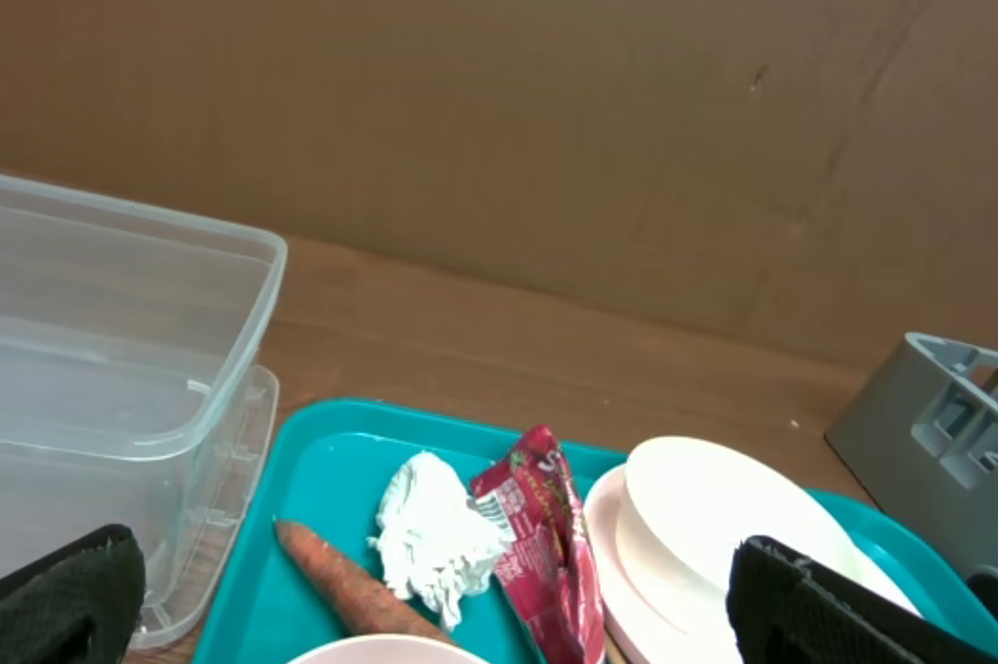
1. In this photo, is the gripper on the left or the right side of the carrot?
right
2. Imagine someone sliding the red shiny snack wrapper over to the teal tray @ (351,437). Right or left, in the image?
left
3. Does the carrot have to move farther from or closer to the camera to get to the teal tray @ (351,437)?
farther
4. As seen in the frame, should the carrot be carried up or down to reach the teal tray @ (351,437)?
up
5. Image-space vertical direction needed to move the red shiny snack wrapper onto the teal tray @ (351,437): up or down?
up
